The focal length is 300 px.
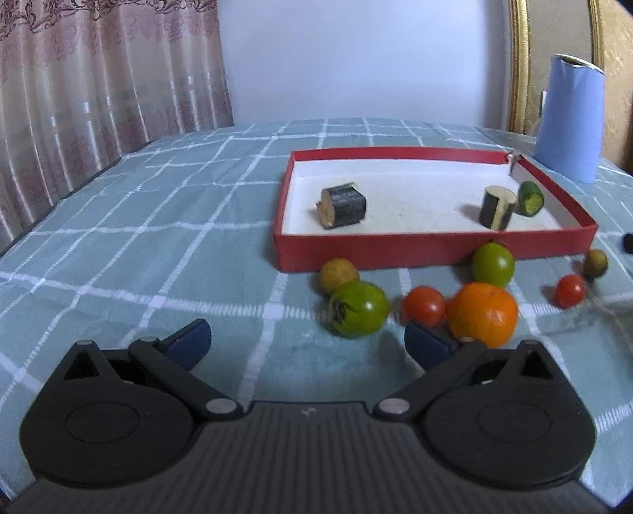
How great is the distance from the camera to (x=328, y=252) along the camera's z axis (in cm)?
20.1

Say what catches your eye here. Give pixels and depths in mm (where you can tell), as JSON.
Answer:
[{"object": "tall light-blue container", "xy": [570, 119]}, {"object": "red box", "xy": [435, 247], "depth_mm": 196}, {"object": "curtain", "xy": [91, 79], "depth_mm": 631}, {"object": "small red tomato", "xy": [570, 291]}, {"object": "teal checked cloth", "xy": [158, 245], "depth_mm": 258}, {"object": "green tomato", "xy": [358, 309], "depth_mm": 152}]

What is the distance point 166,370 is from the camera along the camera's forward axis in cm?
7.3

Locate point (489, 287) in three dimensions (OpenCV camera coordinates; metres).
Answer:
(0.103, 0.021, 0.147)

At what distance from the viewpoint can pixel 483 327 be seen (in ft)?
0.434

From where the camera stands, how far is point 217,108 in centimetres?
125.1

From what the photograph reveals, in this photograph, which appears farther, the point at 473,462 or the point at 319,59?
the point at 319,59

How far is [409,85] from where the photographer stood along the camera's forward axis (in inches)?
37.45

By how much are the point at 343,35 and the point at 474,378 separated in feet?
3.964

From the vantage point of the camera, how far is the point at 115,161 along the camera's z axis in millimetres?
569

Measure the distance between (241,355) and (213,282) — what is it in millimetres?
73

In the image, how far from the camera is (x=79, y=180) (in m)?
0.733

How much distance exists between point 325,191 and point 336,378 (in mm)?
155

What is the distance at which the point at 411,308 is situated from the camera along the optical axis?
6.33 inches

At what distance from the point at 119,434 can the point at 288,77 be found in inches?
51.20

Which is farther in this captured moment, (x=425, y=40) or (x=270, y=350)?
(x=425, y=40)

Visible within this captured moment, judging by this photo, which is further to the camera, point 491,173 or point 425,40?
point 425,40

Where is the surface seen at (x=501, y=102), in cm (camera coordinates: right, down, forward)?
(72.5, -56.1, 84.0)
